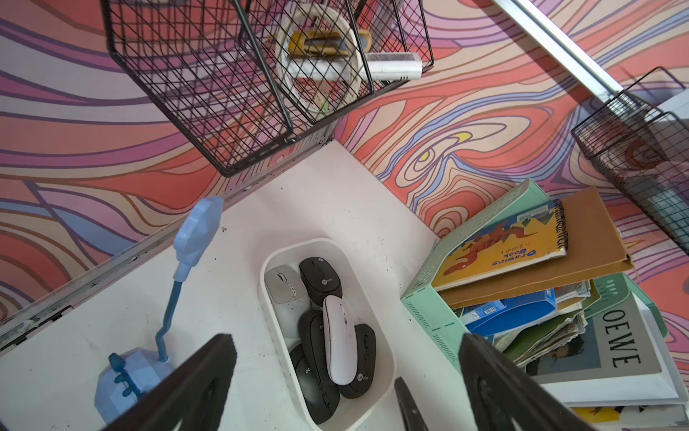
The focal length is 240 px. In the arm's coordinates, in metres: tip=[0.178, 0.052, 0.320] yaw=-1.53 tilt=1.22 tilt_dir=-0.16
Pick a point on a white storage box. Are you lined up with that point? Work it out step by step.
White storage box: at (352, 410)
Spot straight below the gripper: (228, 404)
Gap right in the picture ~ 0.161 m
Gap up in the picture ~ -0.005 m
Picture right, in the arm's axes = (cos(yaw), sin(yaw)) = (cos(-1.53), sin(-1.53)) = (0.041, -0.999)
Picture up, in the arm's axes = (-sin(yaw), cos(yaw)) = (0.999, 0.041)
Move = gap right * picture right + gap up * picture up = 0.161 * (0.041, -0.999) + (-0.005) * (0.999, 0.041) = (0.002, -0.161) m
Target = tip + move = (0.178, 0.052) + (0.002, -0.161) = (0.180, -0.109) m
Distance to move = sqrt(0.002**2 + (-0.161)**2) = 0.161 m
Lined up (within 0.02 m)? 0.161 >= 0.02, so no
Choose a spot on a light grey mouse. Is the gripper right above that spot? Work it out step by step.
Light grey mouse: at (285, 286)
Spot straight below the gripper: (228, 404)
Gap right in the picture ~ 0.041 m
Gap up in the picture ~ 0.141 m
Picture right, in the arm's axes = (cos(yaw), sin(yaw)) = (cos(-1.53), sin(-1.53)) = (0.041, -0.999)
Picture up, in the arm's axes = (-sin(yaw), cos(yaw)) = (0.999, 0.041)
Move = gap right * picture right + gap up * picture up = 0.041 * (0.041, -0.999) + 0.141 * (0.999, 0.041) = (0.143, -0.035) m
Target = tip + move = (0.178, 0.052) + (0.143, -0.035) = (0.321, 0.017) m
Distance to move = sqrt(0.143**2 + (-0.035)**2) = 0.147 m
Lined up (within 0.02 m)? 0.147 >= 0.02, so no
